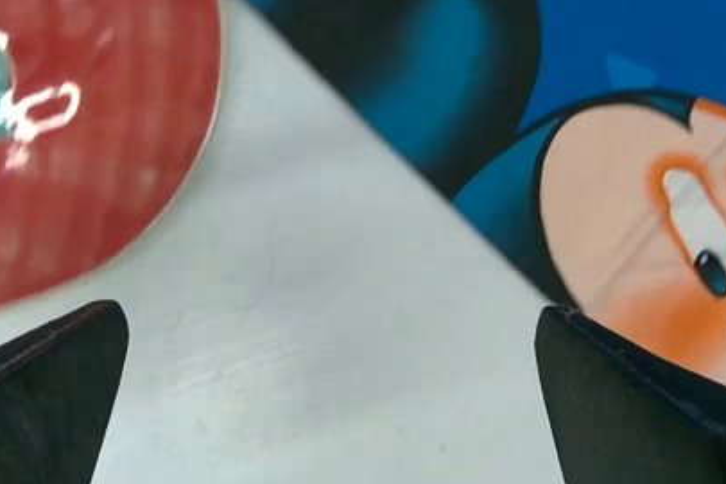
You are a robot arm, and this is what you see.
Compute the distance from the fingertips to the placemat at (653, 31). Give it in cm. -> About 28.7 cm from the placemat at (653, 31).
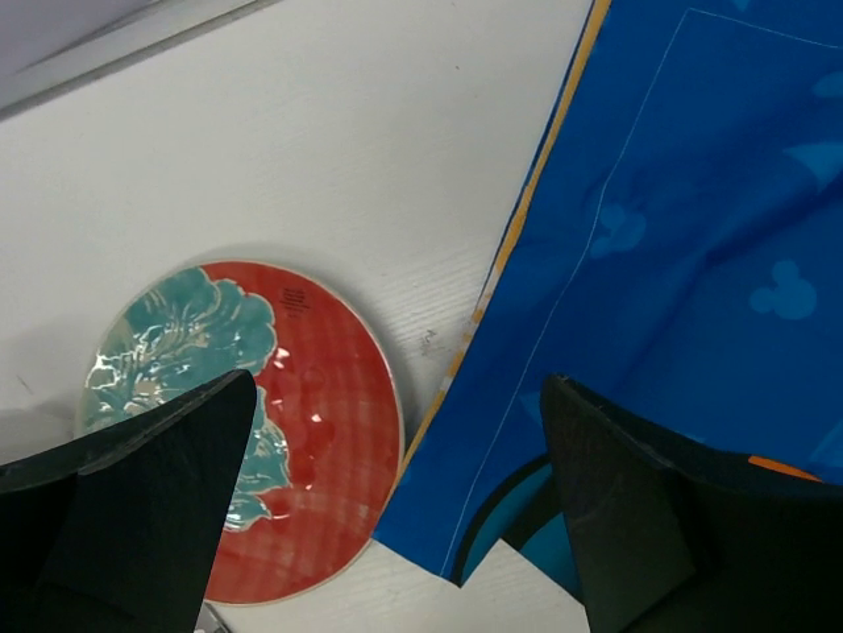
Compute the distance from the fingertips to the plate at (329, 435). Give it in cm. -> About 19.1 cm from the plate at (329, 435).
